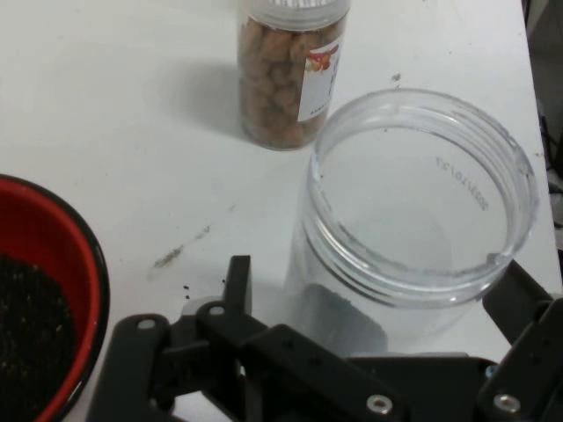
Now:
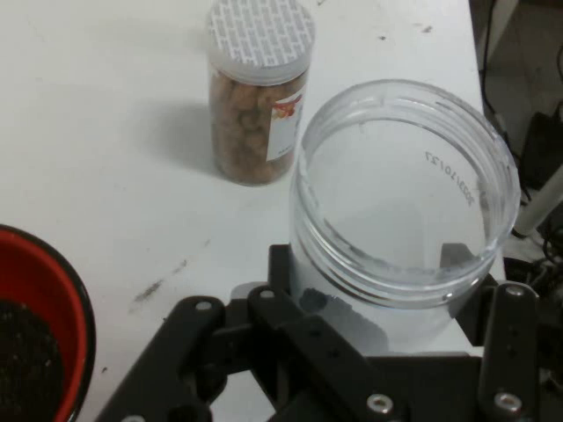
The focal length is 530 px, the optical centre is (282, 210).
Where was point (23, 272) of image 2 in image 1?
[34, 229]
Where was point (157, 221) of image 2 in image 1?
[179, 184]
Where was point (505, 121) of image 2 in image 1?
[544, 107]
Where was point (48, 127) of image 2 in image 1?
[68, 84]
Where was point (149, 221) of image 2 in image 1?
[170, 184]
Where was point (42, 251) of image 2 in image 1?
[54, 206]
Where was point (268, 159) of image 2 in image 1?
[299, 120]
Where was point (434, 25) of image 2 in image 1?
out of view
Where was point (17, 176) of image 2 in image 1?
[33, 134]
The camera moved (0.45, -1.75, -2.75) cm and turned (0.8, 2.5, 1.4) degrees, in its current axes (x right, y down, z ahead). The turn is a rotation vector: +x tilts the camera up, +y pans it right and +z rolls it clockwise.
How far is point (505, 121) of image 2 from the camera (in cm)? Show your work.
Match in image 1: (544, 107)
Lens distortion: small
Without the rotation = (544, 107) rotated by (-0.8, -2.5, -1.4) degrees = (513, 111)
Disparity in y = 111 - 121 = -10 px
Pixels from centre = 111 - 210 = -99 px
Depth = (focal length × move down - pixels from centre × move ahead) / disparity = (530 × (-1.75) - (-99) × (-2.75)) / (-10) = (-927.5 - 272.25) / (-10) = -1199.75 / (-10) = 120.0 cm
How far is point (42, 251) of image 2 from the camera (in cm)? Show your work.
Match in image 1: (54, 206)
Lens distortion: small
Without the rotation = (54, 206) rotated by (-0.8, -2.5, -1.4) degrees = (26, 219)
Disparity in y = 219 - 251 = -32 px
Pixels from centre = 219 - 210 = 9 px
Depth = (focal length × move down - pixels from centre × move ahead) / disparity = (530 × (-1.75) - 9 × (-2.75)) / (-32) = (-927.5 - (-24.75)) / (-32) = -902.75 / (-32) = 28.2 cm
